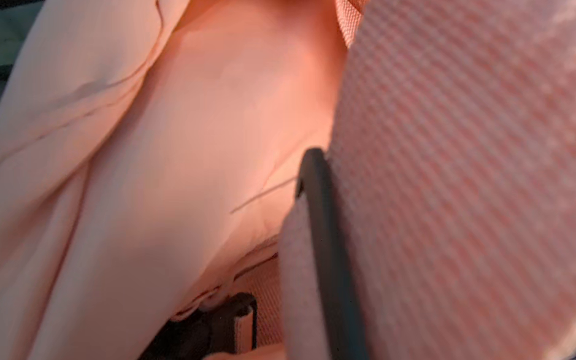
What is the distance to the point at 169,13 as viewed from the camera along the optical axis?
11.5 cm

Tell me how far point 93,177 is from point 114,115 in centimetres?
1.7

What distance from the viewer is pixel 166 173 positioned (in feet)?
0.401

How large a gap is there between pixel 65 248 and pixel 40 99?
0.037 m

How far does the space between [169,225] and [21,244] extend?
35 mm

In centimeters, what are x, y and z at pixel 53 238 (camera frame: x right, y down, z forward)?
(-5.9, 1.3, 11.5)

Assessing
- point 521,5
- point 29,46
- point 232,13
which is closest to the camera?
point 521,5

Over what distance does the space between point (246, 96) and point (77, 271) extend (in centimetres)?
6.3

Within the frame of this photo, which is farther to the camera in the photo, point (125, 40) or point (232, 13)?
point (232, 13)

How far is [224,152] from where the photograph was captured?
131 mm

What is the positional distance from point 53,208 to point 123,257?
2.2 centimetres

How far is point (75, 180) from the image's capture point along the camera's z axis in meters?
0.117

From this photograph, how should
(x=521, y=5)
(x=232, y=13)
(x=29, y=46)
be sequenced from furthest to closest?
(x=232, y=13) > (x=29, y=46) > (x=521, y=5)

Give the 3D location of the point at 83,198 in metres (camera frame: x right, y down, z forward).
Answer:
(-0.054, 0.003, 0.118)

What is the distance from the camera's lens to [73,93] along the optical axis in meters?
0.110

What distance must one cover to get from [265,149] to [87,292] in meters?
0.061

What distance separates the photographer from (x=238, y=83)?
130 millimetres

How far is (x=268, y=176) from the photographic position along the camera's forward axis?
14.3 centimetres

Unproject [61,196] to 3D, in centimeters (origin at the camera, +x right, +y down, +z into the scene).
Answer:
(-5.9, 0.3, 11.6)

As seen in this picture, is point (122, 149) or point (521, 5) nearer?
point (521, 5)

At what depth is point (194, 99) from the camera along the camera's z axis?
0.407ft

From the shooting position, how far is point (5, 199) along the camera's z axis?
0.362ft
